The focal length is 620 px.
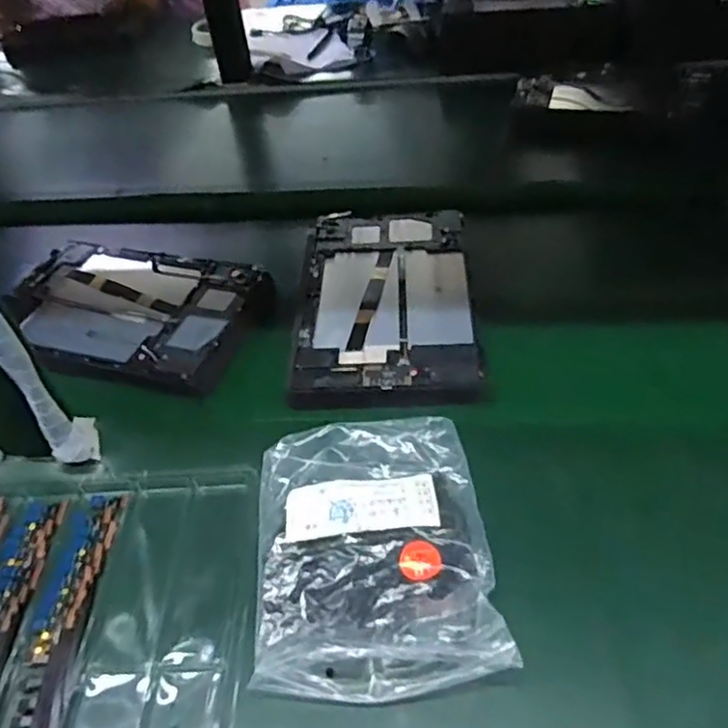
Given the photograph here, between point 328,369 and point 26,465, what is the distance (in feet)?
0.788

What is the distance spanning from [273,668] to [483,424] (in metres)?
0.226

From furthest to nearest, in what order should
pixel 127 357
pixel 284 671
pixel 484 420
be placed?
pixel 127 357
pixel 484 420
pixel 284 671

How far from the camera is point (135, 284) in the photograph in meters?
0.599

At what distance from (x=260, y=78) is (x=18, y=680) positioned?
0.881 meters

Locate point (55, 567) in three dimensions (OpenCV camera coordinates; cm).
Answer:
(-20.3, 13.4, 40.8)

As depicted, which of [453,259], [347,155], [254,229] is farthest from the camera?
[347,155]

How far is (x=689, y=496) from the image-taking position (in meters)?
0.435

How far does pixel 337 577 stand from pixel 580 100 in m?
0.681

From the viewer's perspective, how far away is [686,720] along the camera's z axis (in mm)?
338

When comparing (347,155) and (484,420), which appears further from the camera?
(347,155)

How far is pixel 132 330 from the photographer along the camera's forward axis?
55.3cm

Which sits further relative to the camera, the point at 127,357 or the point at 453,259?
the point at 453,259

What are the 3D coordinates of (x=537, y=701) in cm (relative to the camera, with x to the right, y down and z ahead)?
(9.5, 18.4, 33.9)

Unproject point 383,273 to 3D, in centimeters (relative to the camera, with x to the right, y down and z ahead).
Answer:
(1.8, -8.3, 57.4)

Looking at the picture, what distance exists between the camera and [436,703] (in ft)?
1.102

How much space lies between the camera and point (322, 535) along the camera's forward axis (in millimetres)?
392

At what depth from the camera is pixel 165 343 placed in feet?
1.748

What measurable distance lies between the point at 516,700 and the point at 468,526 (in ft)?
0.320

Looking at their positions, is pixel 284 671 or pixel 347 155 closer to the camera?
pixel 284 671

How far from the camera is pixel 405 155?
3.559 feet

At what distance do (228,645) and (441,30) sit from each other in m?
0.914

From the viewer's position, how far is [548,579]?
1.301 ft
